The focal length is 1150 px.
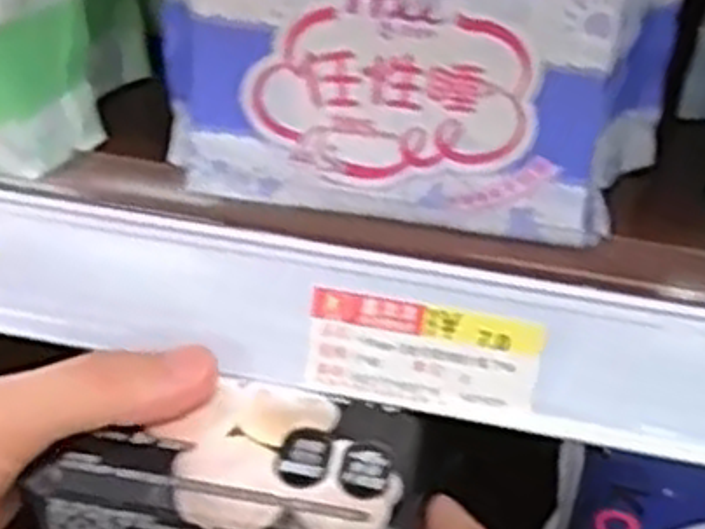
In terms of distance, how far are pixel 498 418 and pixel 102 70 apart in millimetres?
172

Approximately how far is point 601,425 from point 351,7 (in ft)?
0.424

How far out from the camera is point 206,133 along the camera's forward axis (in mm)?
326

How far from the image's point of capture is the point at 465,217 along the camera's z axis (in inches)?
12.90

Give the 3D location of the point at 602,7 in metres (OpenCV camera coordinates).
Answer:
(0.060, -0.061, 0.289)

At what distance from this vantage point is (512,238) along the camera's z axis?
0.330 meters

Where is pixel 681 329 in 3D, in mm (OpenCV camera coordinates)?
(88, 18, 310)

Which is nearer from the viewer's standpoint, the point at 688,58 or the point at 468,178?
the point at 468,178

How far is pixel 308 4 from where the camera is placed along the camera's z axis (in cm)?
30.1

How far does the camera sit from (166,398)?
308 mm

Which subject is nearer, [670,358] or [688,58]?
[670,358]

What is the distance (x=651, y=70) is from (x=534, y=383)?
98mm

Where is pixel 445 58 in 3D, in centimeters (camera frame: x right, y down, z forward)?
(2.4, -5.2, 30.2)

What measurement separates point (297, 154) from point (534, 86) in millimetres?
67

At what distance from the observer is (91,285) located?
1.099 feet

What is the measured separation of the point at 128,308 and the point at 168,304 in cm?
1.2

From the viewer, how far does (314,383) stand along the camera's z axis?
0.325 meters

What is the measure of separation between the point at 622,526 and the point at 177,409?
0.154 meters

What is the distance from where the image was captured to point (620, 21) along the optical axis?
0.959 ft

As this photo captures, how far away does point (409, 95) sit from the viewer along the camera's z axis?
12.15 inches
